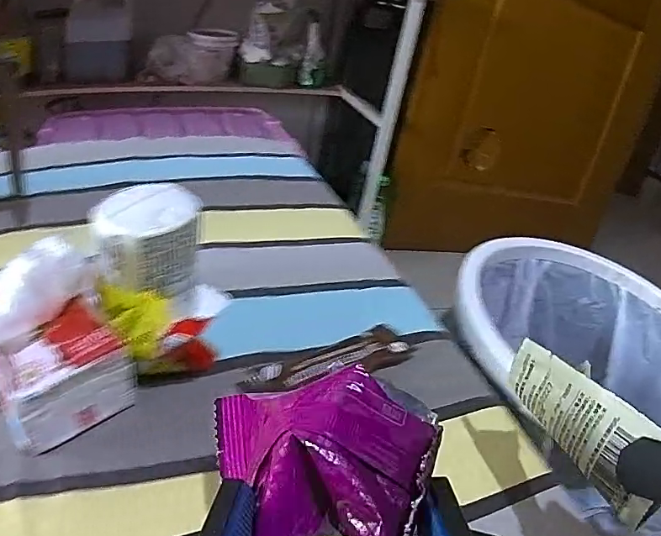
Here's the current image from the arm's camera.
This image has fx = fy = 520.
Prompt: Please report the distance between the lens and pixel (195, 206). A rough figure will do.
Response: It's about 24 centimeters away.

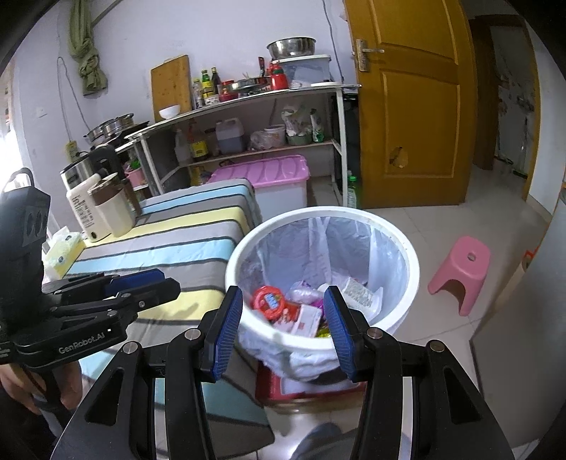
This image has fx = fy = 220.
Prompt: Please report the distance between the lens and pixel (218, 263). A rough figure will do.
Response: It's about 30 centimeters away.

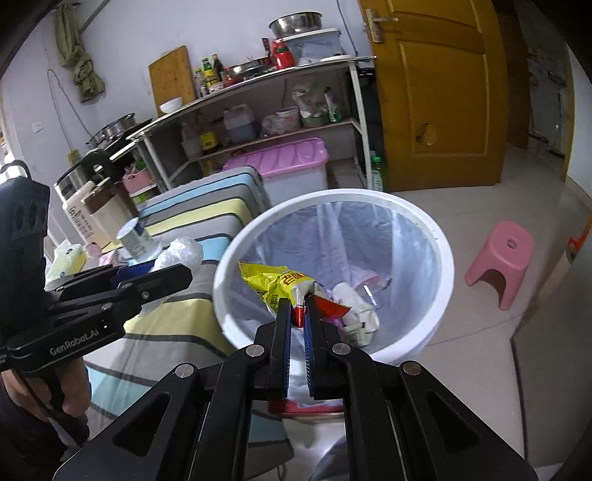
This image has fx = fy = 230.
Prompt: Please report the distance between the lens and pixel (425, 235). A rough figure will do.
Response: It's about 22 centimeters away.

